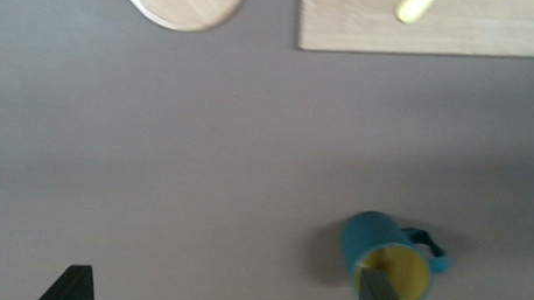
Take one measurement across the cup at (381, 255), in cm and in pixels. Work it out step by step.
Physical size ≈ 10.8 cm
Edge pixels: (340, 238), (431, 277)
Size in the image = √((431 - 340)² + (277 - 238)²) = 99 px
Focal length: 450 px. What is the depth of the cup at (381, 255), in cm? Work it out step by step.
Depth = focal length × physical size / size in the image = 450 × 10.8 / 99 = 49.1 cm
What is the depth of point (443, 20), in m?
0.50
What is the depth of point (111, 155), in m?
0.55
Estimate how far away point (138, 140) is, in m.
0.54
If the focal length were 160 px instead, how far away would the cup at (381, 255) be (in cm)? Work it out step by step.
Depth = focal length × physical size / size in the image = 160 × 10.8 / 99 = 17.5 cm
